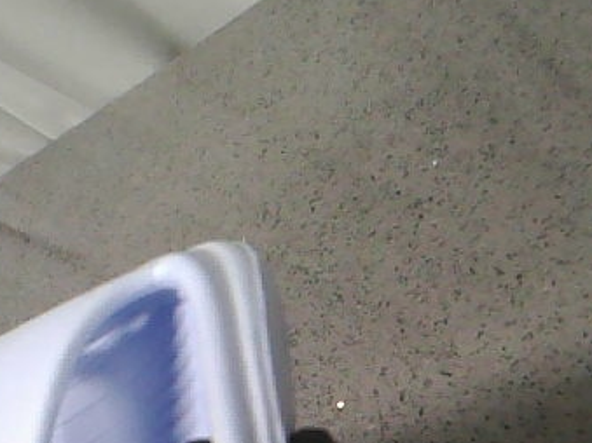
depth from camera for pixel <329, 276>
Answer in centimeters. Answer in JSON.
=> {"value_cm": 45.2}
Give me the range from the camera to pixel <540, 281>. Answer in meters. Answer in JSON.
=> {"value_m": 0.354}
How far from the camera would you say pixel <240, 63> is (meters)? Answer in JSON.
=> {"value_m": 0.643}
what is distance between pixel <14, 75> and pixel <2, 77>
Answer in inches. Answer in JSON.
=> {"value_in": 0.6}
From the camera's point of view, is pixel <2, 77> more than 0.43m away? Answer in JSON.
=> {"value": true}
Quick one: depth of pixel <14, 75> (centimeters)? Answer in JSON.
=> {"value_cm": 76.8}
